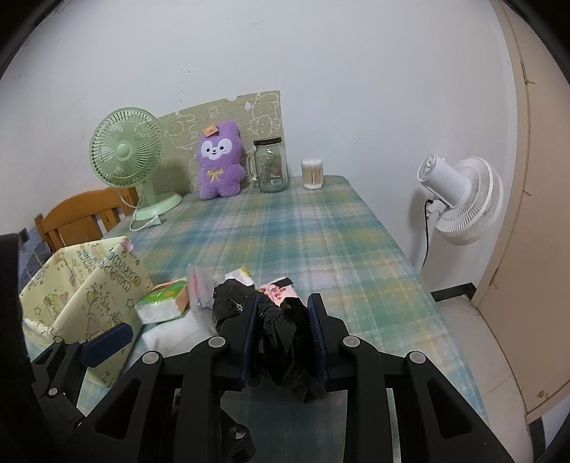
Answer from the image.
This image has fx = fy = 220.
Query: quick check: the crumpled black bag near [276, 321] or the table near [321, 242] closer to cam?
Result: The crumpled black bag.
Query: quick check: the point at [184, 318] or the point at [451, 183] closer to cam?
Result: The point at [184, 318].
Query: quick check: the point at [297, 242] or the point at [367, 92] closer to cam?
Result: The point at [297, 242].
Query: quick check: the point at [331, 180] or the point at [260, 261] closer to cam?
Result: The point at [260, 261].
